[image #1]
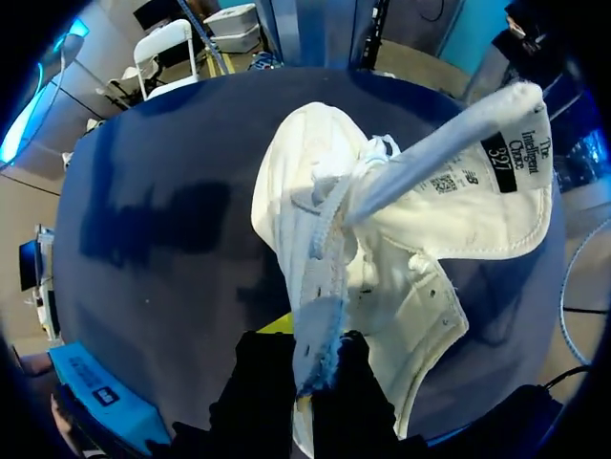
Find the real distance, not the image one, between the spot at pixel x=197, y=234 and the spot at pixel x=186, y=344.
~155 mm

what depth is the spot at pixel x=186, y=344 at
~214 mm

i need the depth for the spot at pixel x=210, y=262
~225 mm

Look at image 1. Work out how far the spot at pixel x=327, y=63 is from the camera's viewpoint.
~465 mm

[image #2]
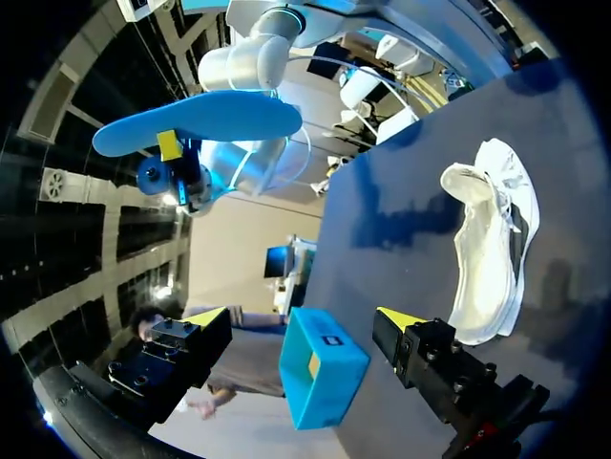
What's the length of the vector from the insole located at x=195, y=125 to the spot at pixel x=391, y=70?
~2671 mm

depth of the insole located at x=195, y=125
~169 mm

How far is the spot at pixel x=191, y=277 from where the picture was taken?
~2365 mm

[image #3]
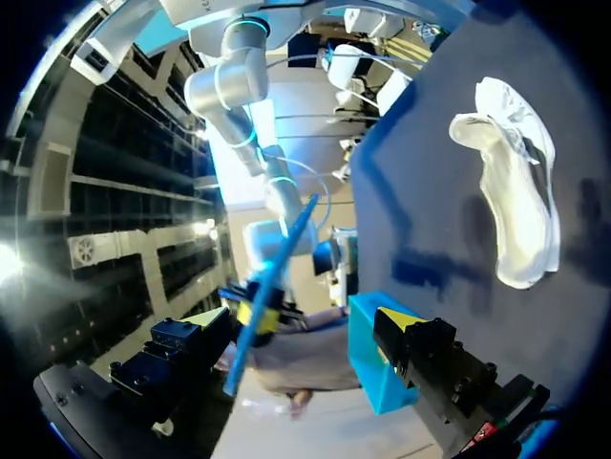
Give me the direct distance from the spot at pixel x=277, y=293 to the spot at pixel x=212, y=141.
~1833 mm

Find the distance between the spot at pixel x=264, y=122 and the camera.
~1606 mm

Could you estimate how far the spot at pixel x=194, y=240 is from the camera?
~4947 mm

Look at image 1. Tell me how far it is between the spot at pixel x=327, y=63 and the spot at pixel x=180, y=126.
~497 mm

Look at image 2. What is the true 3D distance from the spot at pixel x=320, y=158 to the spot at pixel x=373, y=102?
~1194 mm

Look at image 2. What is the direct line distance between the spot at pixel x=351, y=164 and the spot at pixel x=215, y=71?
~681 mm

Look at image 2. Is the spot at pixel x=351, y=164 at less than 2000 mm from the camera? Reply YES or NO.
YES

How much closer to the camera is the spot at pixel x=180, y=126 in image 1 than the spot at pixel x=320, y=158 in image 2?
1947 mm

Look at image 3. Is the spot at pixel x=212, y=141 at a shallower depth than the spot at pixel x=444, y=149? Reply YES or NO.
NO

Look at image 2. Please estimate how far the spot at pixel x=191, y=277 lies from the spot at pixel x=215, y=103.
~2724 mm

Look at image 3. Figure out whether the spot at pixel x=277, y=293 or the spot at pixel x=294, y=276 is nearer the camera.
the spot at pixel x=277, y=293

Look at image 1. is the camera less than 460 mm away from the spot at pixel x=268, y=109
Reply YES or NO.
YES

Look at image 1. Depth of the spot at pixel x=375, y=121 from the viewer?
~233 mm

